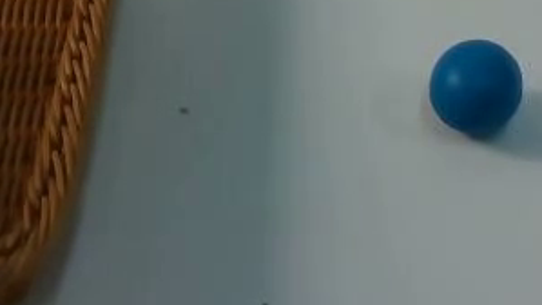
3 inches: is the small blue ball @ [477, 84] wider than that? No
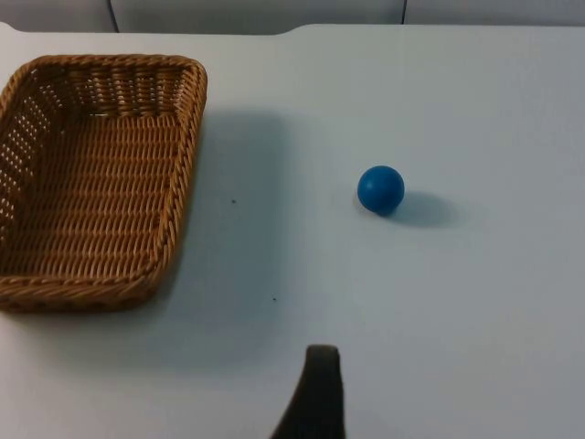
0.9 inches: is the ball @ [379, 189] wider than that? Yes
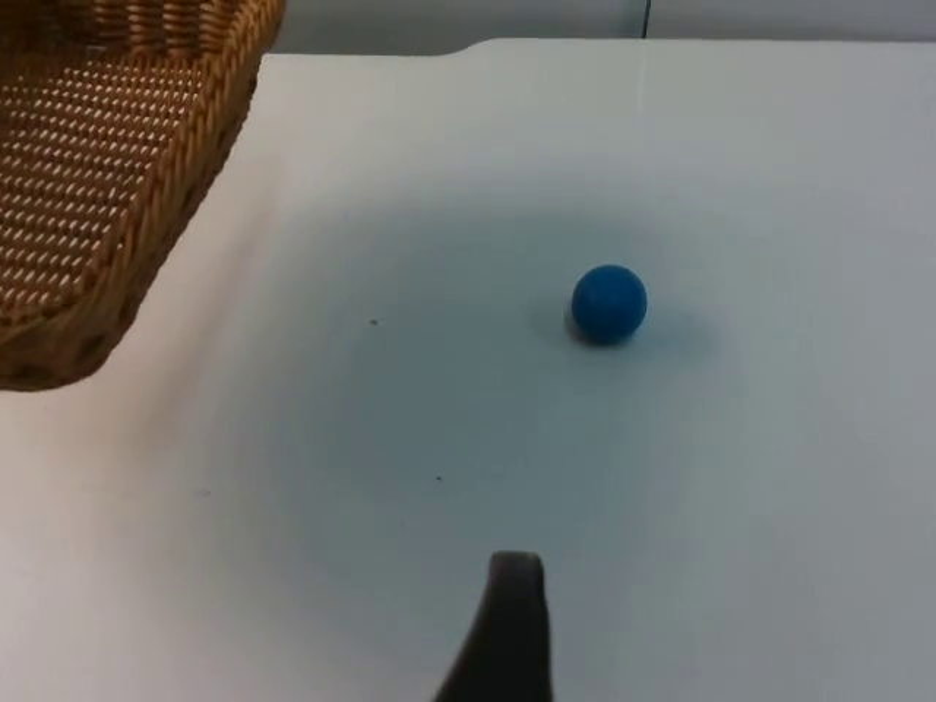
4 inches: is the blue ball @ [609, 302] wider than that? No
